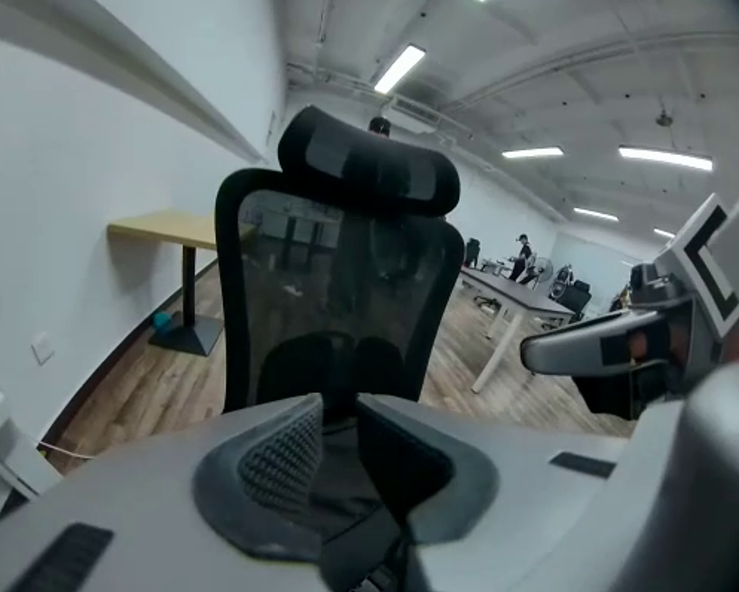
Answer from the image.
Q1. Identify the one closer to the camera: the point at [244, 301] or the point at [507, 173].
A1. point at [244, 301]

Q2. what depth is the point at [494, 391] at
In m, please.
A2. 1.65

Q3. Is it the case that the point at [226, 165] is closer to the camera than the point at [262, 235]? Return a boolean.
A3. false

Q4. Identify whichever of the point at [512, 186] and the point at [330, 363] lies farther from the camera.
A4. point at [512, 186]

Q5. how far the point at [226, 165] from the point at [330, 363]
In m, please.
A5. 2.42

